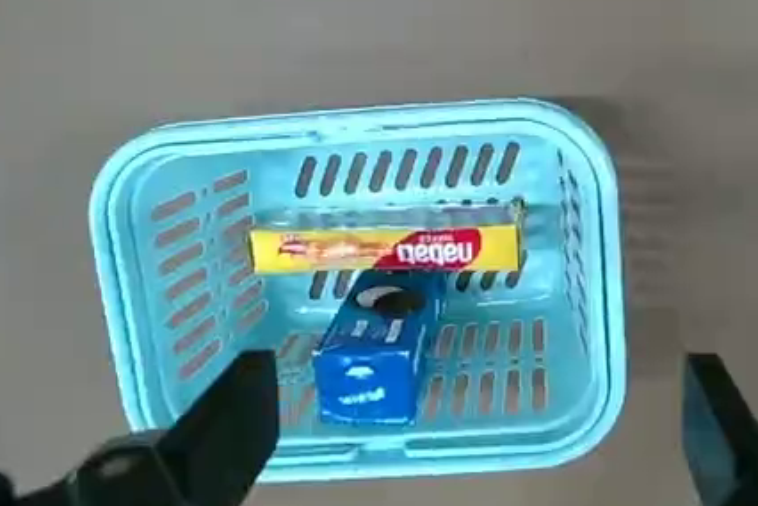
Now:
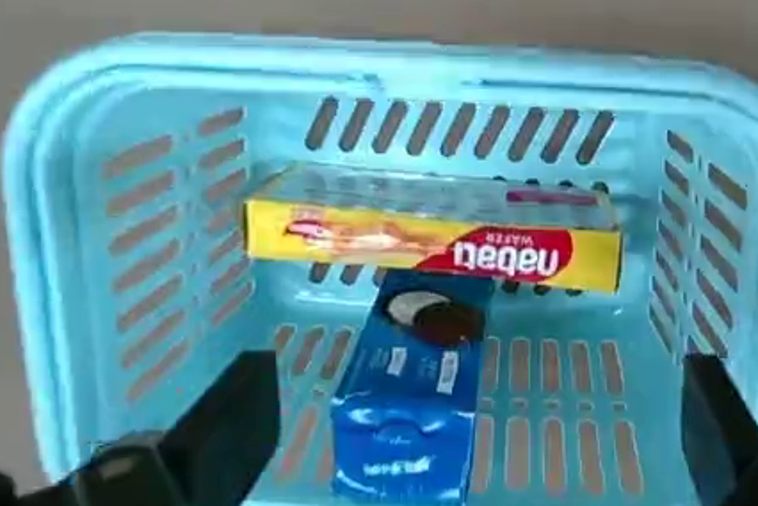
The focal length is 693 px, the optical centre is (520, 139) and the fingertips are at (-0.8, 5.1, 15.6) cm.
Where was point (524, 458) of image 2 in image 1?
[463, 396]
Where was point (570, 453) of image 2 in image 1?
[498, 390]
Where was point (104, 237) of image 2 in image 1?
[155, 262]
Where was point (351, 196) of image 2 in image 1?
[328, 225]
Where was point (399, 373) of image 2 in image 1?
[360, 334]
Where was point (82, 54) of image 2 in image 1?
[130, 141]
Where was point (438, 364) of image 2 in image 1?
[388, 327]
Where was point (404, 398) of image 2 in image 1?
[363, 347]
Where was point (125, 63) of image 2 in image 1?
[157, 143]
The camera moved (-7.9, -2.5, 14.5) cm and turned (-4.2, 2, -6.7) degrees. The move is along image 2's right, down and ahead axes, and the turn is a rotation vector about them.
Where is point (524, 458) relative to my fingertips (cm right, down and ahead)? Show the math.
Same point in image 1: (463, 396)
Lens distortion: small
Without the rotation = (463, 396) rotated by (4.2, -2, 6.7) degrees = (414, 331)
Shift in y = 331 - 458 = -127 px
Pixels from centre = 331 - 139 = 192 px
Depth = (focal length * move down - pixels from centre * move ahead) / shift = (693 * (-2.5) - 192 * 14.5) / (-127) = (-1732.5 - 2784) / (-127) = -4516.5 / (-127) = 35.6 cm
Right of the camera: about 0.2 cm
Down from the camera: about 16.5 cm
From the fingertips = (right, down, depth) - fingertips = (0.2, 16.5, 35.6) - (-0.8, 5.1, 15.6) = (1.0, 11.4, 20.0) cm
Between the fingers? no
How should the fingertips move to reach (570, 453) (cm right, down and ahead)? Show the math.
Same point in image 1: (498, 390)
Lens distortion: small
Without the rotation = (498, 390) rotated by (4.2, -2, 6.7) degrees = (449, 329)
Shift in y = 329 - 453 = -124 px
Pixels from centre = 329 - 139 = 190 px
Depth = (focal length * move down - pixels from centre * move ahead) / shift = (693 * (-2.5) - 190 * 14.5) / (-124) = (-1732.5 - 2755) / (-124) = -4487.5 / (-124) = 36.2 cm
Right of the camera = (x - centre x) * depth / focal length = (570 - 520) * 36.2 / 693 = 2.6 cm
Down from the camera = (y - centre y) * depth / focal length = (453 - 139) * 36.2 / 693 = 16.4 cm
From the fingertips = (right, down, depth) - fingertips = (2.6, 16.4, 36.2) - (-0.8, 5.1, 15.6) = (3.4, 11.3, 20.6) cm
Between the fingers? no
